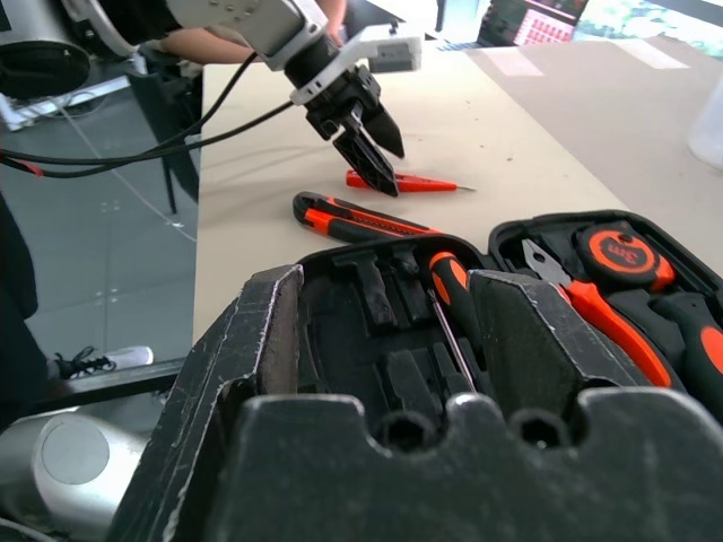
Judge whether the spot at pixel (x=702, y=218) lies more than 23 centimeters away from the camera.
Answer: yes
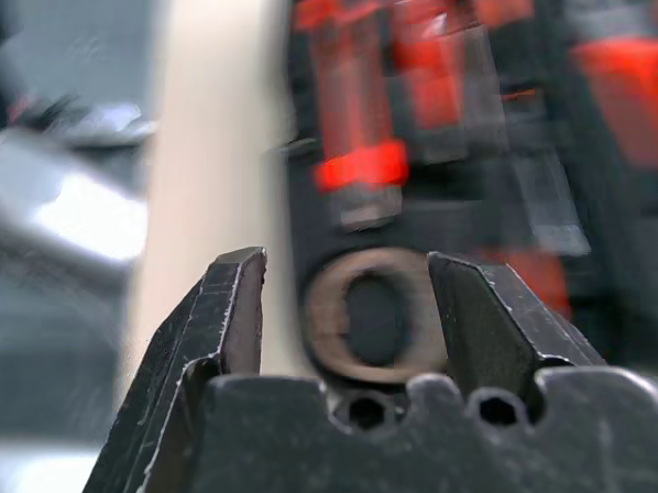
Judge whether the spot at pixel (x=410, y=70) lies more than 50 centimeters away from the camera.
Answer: no
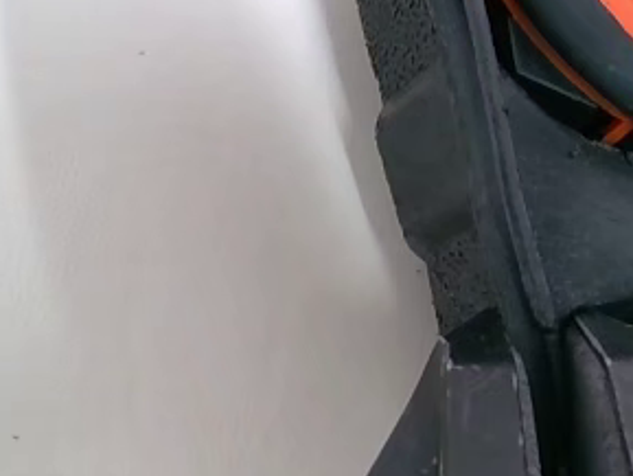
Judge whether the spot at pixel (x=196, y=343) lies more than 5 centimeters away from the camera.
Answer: yes
